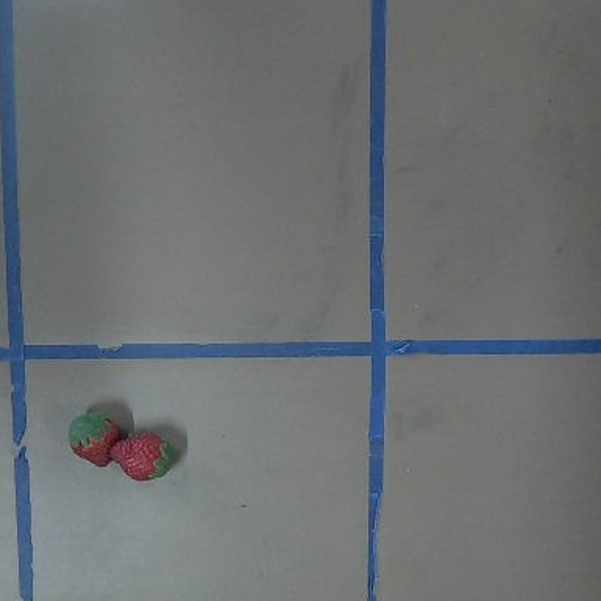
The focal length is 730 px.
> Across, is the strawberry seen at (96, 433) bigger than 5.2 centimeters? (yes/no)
No
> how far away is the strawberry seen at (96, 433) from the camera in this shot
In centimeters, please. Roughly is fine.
From where the picture was taken, the strawberry seen at (96, 433) is about 47 centimeters away.
